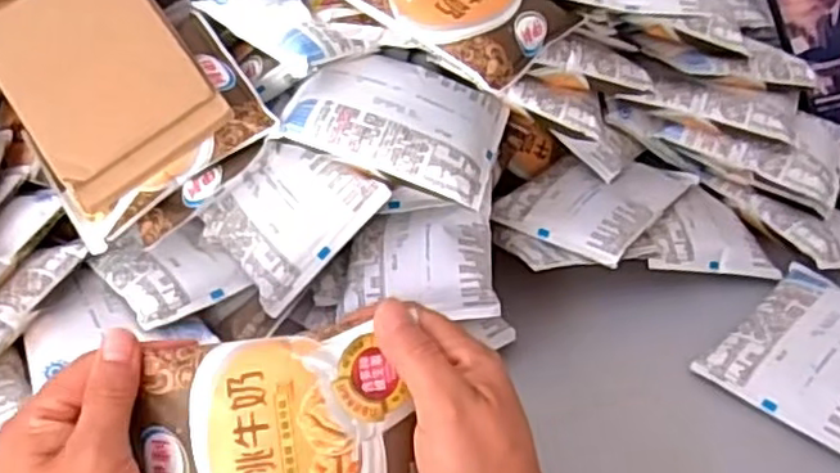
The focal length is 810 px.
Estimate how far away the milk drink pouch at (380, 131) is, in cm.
49.4
